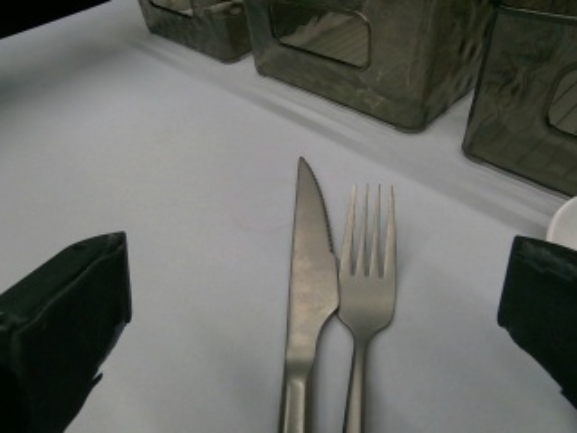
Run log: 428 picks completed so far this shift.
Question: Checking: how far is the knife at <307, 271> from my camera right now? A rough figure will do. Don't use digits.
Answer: seventeen centimetres

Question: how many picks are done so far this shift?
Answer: 428 picks are done so far this shift.

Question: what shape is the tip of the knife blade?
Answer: The blade tapers to a sharp point.

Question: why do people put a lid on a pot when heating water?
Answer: A lid traps heat and steam, so the water boils sooner.

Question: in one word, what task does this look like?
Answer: Sorting

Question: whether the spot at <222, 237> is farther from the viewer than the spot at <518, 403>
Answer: yes

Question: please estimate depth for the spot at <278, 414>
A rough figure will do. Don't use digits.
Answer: thirteen centimetres

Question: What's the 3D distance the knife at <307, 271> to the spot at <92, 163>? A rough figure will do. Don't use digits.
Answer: seventeen centimetres

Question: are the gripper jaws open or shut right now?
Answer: The gripper jaws are open with a wide gap between them.

